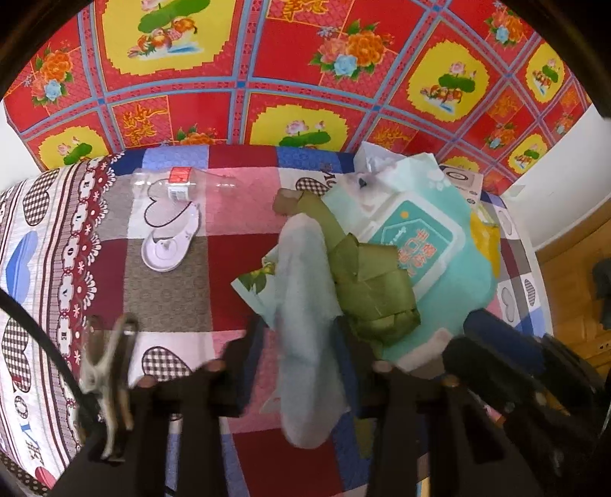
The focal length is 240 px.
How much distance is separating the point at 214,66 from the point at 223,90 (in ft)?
0.100

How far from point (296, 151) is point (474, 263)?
0.220m

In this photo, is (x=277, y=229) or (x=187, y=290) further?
(x=277, y=229)

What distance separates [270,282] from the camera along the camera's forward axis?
153 millimetres

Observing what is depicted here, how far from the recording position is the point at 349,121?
23.6cm

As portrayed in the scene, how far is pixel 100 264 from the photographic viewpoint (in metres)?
0.154

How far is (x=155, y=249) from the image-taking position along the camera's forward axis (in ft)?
0.573

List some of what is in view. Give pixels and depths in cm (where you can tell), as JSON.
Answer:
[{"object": "pale crumpled tissue", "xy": [306, 306]}, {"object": "patchwork quilt", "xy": [168, 302], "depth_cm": 16.3}, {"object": "teal wet-wipe pack", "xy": [416, 245], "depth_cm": 14.7}]

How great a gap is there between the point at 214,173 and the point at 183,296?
12.7cm

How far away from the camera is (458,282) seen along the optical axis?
0.128 metres

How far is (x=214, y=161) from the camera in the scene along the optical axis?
22.2cm

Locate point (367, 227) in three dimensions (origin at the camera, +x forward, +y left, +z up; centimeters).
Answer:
(16.7, -5.2, 2.5)

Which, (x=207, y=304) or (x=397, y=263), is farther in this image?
(x=207, y=304)

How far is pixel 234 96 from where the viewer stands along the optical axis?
0.187 m

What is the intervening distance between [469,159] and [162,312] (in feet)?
1.563

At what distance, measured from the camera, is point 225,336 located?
0.165 m

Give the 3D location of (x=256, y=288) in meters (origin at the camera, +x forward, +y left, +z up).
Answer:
(0.155, 0.027, -0.019)

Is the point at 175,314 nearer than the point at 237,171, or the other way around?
the point at 175,314
